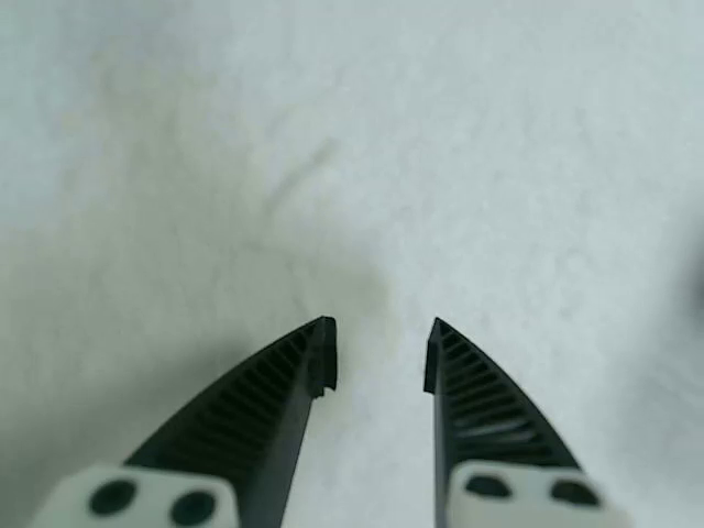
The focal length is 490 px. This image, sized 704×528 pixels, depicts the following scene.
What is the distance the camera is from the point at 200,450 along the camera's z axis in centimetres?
8.6

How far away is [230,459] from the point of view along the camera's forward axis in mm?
85

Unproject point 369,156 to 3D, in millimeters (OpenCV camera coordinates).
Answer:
(2, -35, 160)

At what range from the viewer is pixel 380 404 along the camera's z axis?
14.7 centimetres

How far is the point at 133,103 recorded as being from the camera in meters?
0.153

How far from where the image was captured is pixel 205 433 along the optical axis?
0.089 m

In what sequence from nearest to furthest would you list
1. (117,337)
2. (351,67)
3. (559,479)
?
(559,479) < (117,337) < (351,67)

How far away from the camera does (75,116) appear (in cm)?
15.0

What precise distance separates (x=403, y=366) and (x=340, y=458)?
0.032 metres

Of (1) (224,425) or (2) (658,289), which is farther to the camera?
(2) (658,289)

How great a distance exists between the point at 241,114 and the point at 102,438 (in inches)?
4.03

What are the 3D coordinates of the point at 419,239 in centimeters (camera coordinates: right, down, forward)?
(1.8, -0.8, 15.7)

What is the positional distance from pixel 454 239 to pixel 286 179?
0.057 meters

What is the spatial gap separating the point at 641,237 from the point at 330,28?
12.6 cm

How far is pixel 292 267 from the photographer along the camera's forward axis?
0.494ft

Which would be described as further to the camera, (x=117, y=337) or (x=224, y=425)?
(x=117, y=337)

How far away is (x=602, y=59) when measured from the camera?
0.177 metres

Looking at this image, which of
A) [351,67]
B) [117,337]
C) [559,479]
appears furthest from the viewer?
[351,67]

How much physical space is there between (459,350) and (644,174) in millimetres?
105

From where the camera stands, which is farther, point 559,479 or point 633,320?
point 633,320

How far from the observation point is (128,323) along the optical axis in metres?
0.142

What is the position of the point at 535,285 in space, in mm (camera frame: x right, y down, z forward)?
(55, 7, 160)
